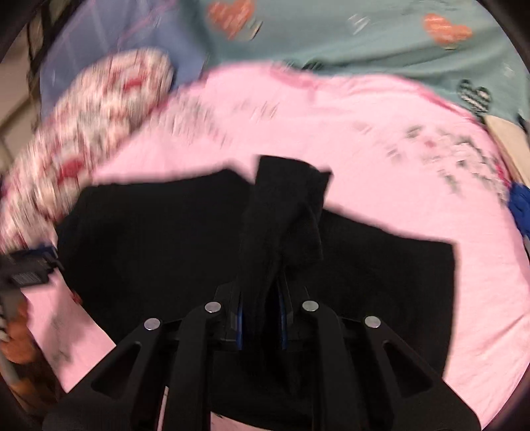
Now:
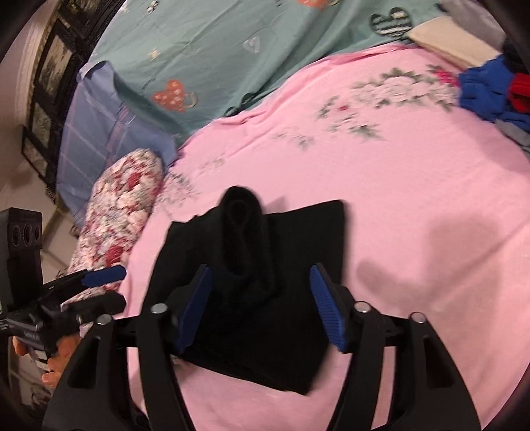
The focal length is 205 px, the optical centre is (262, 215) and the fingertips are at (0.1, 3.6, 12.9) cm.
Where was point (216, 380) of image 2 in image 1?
out of view
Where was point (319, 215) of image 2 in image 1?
[434, 255]
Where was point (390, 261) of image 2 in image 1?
[467, 319]
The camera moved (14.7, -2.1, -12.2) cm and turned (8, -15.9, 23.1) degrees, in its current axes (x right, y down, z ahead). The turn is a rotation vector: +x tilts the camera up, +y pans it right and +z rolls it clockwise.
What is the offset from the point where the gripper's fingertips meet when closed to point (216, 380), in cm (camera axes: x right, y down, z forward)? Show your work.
Same point in image 1: out of view, so can't triangulate
Estimated depth ≈ 16.4 cm
Right of the camera ≈ -5.0 cm
Down from the camera ≈ 17.7 cm
Offset = (right, down, depth) - fingertips = (-5.0, 17.7, 16.4) - (0.1, 3.6, 12.9) = (-5.1, 14.1, 3.5) cm
Between the fingers? no
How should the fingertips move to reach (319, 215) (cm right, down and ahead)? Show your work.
Same point in image 1: (434, 255)
Lens distortion: too large to triangulate
Estimated depth ≈ 20.4 cm
Right of the camera ≈ 5.8 cm
Down from the camera ≈ -0.1 cm
Offset = (right, down, depth) - fingertips = (5.8, -0.1, 20.4) - (0.1, 3.6, 12.9) = (5.7, -3.7, 7.5) cm
Between the fingers? no
